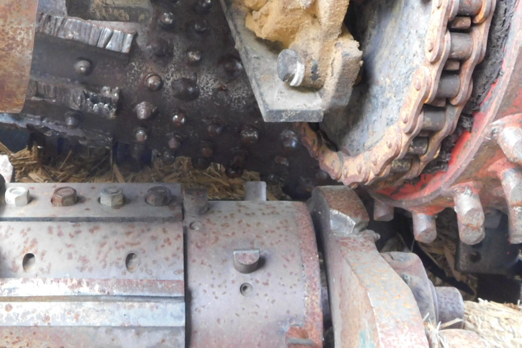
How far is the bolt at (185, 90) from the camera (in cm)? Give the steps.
Edges: (171, 89), (199, 89)
Real size ~ 3.7 cm
Size in pixels = 199 - 171 = 28 px
Focal length ~ 930 px
Distance from the camera = focal length * real size / size in pixels = 930 * 3.7 / 28 = 122.9 cm
